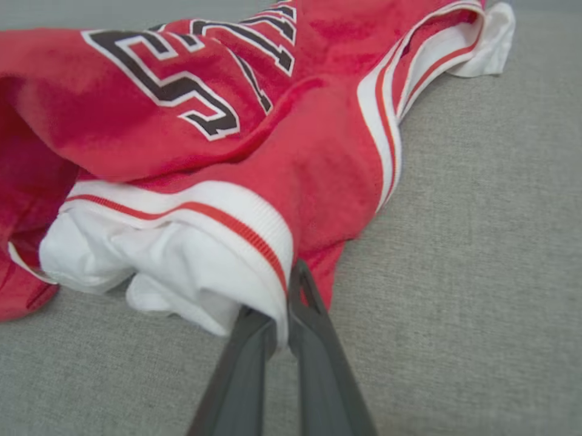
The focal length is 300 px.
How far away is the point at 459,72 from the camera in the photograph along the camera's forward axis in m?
0.204

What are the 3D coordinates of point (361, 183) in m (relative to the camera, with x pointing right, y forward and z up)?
(0.029, 0.124, 0.014)

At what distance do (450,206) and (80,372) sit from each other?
0.202m

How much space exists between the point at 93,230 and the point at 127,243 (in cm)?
1.8

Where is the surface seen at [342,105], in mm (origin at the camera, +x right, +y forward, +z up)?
(23, 138, 50)

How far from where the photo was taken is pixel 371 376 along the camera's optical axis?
12.2 centimetres

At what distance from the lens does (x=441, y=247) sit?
0.482 feet

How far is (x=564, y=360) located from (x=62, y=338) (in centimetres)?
23.3

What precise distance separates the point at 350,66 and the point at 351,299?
133mm

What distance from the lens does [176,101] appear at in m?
0.120

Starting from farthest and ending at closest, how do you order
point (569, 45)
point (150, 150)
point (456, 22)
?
point (569, 45) > point (456, 22) > point (150, 150)

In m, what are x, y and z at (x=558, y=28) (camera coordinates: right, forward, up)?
(0.201, 0.231, 0.143)

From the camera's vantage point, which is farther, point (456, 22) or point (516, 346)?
point (456, 22)

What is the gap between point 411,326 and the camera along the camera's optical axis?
13.1cm

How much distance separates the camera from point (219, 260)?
0.079 metres

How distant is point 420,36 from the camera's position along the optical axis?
0.177 meters

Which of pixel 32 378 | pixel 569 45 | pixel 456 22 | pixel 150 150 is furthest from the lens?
pixel 569 45

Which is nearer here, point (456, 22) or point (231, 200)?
point (231, 200)

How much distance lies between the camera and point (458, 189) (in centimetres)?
16.2

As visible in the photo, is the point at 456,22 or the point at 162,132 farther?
the point at 456,22

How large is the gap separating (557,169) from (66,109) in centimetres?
22.7

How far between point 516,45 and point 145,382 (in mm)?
315

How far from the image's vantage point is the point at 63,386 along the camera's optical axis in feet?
0.426
